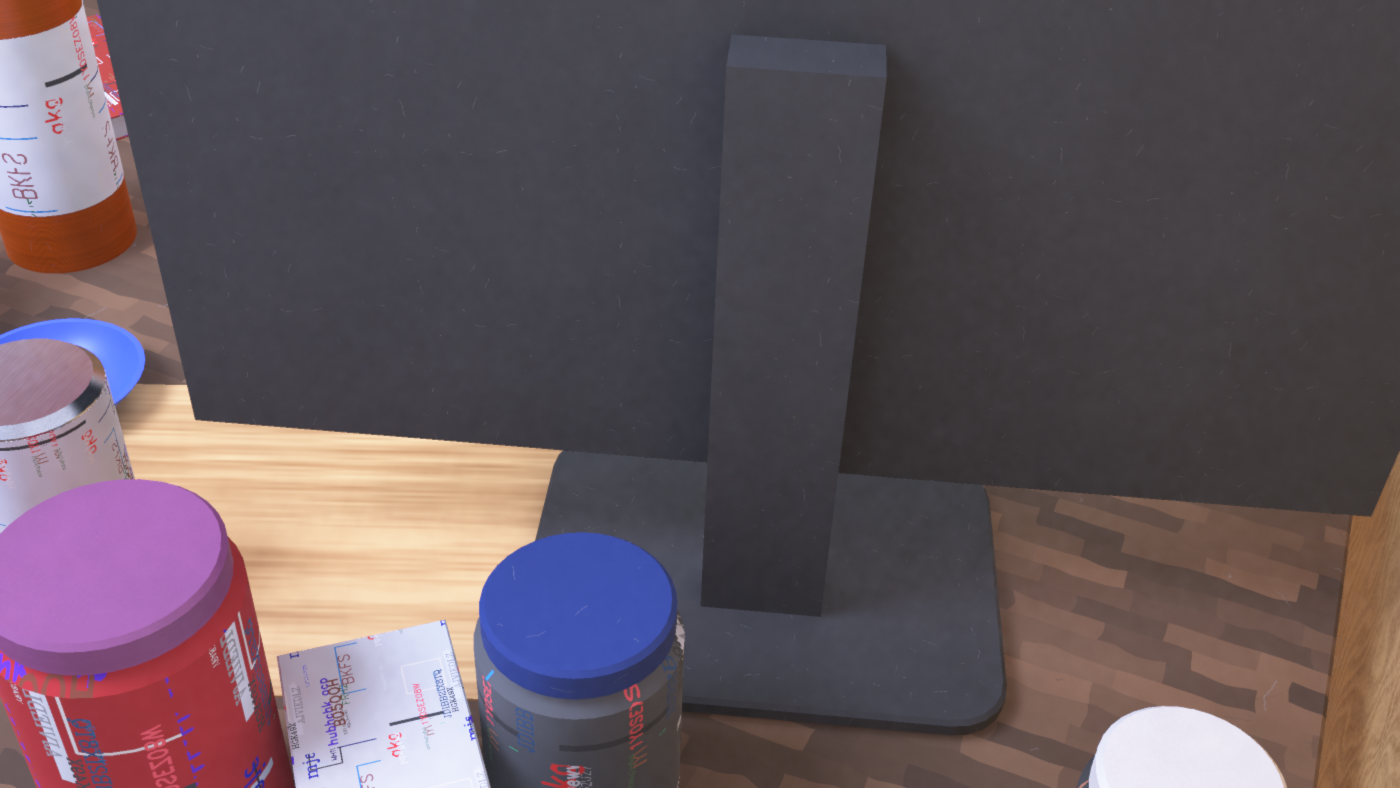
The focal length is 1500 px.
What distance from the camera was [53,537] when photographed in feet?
1.66

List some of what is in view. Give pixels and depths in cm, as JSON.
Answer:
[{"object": "monitor", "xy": [1009, 301], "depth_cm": 59.7}]

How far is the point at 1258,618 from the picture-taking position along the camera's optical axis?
0.71 meters

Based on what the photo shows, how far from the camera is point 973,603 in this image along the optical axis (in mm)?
692

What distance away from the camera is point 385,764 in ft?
1.74

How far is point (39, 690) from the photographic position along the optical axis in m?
0.48

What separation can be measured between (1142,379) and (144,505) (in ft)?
1.28

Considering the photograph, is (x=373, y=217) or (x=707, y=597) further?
(x=707, y=597)

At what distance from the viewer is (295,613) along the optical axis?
2.252ft

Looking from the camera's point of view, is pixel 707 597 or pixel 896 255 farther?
pixel 707 597

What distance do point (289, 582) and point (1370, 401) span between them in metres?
0.48

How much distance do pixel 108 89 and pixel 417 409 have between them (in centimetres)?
51.6

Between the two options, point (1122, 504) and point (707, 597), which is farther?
point (1122, 504)

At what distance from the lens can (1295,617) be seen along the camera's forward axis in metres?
0.71

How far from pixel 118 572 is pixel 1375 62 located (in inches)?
18.20

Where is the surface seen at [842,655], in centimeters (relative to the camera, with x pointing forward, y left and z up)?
(66.5, -6.3, -11.6)

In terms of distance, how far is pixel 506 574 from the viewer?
0.55 meters

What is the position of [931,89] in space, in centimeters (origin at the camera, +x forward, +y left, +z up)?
(54.2, -8.4, 11.0)
